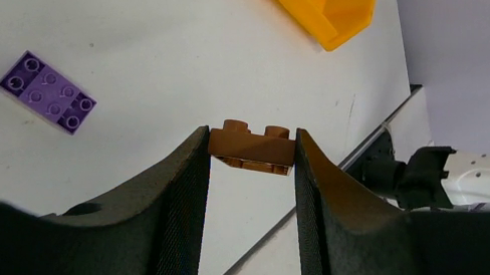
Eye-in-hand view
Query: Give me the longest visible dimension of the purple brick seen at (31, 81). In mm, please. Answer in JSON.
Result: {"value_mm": 61}
